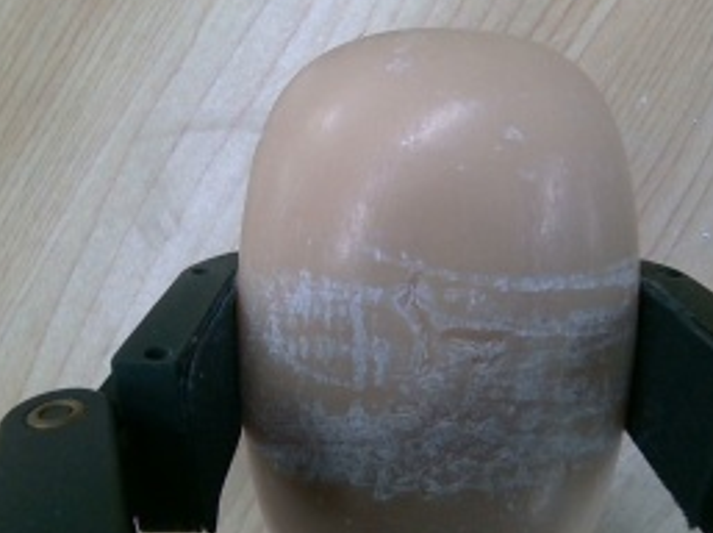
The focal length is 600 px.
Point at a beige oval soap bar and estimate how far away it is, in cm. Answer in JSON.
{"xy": [442, 265], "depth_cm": 6.5}
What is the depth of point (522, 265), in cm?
6.5
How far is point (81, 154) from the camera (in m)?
0.140
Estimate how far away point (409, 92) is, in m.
0.066
